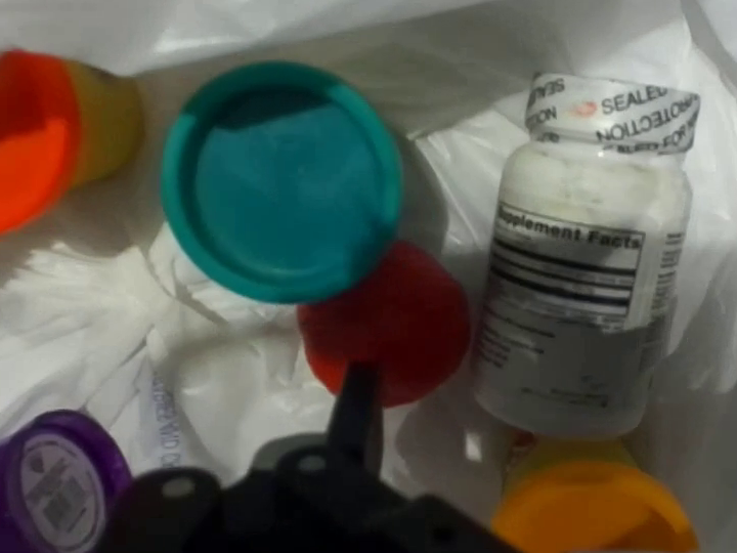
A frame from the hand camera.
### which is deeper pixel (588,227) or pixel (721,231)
pixel (721,231)

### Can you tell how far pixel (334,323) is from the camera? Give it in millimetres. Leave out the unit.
184

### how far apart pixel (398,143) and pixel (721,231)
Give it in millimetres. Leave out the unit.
89

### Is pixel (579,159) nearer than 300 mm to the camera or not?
yep

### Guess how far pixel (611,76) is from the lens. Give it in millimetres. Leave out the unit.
185

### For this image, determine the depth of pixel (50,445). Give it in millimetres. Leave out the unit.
224

